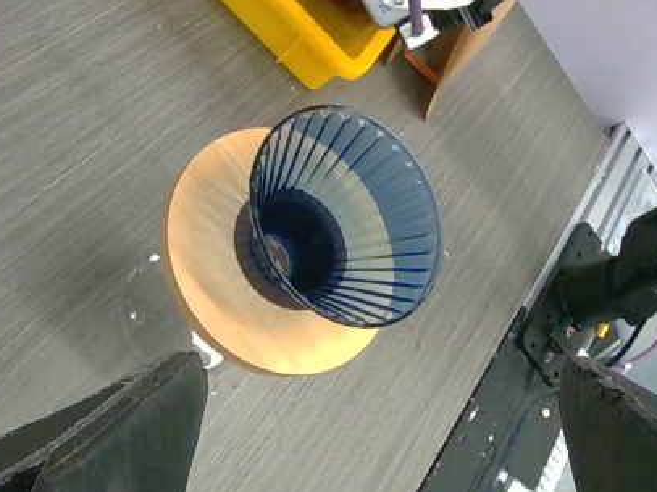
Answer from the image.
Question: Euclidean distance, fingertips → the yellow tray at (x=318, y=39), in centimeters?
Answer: 36.4

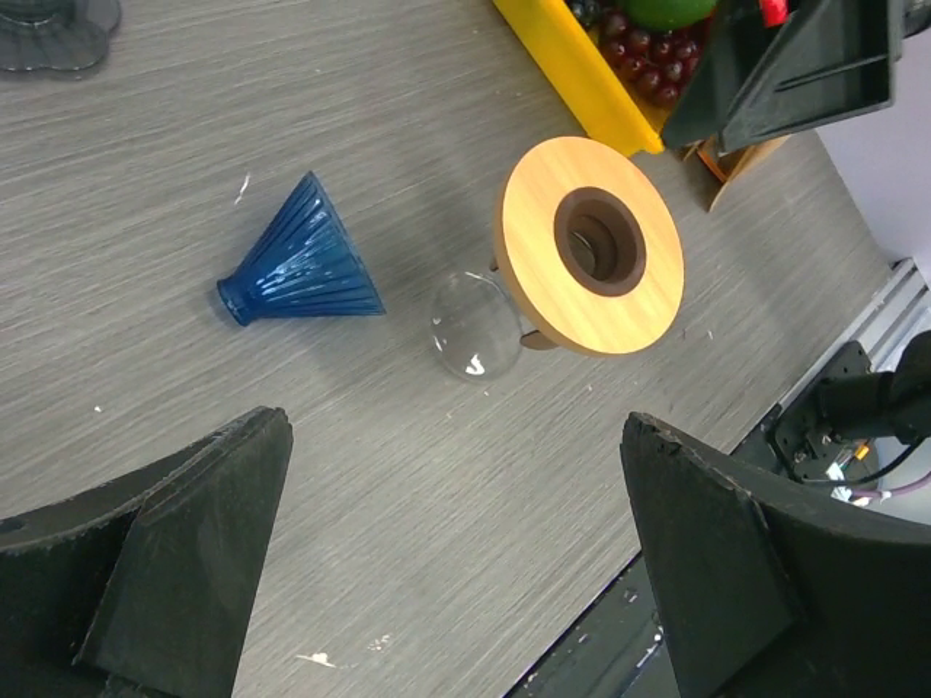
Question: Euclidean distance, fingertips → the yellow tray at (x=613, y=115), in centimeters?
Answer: 41.3

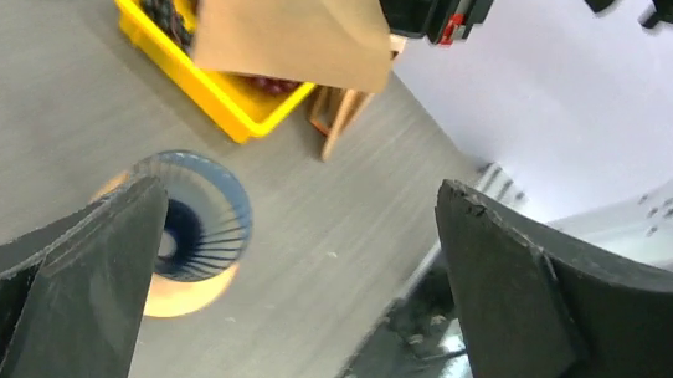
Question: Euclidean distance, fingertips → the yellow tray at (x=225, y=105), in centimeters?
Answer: 43.7

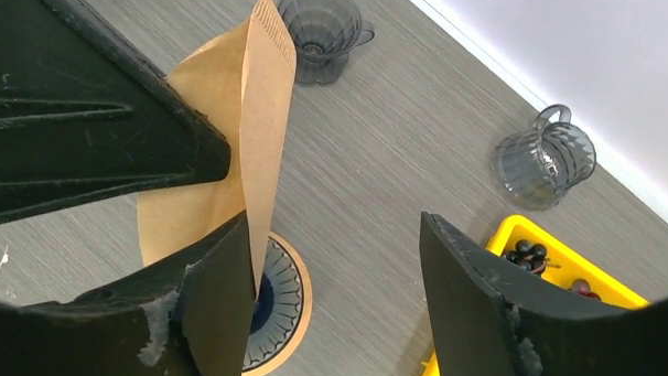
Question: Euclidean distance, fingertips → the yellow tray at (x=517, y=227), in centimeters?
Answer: 41.0

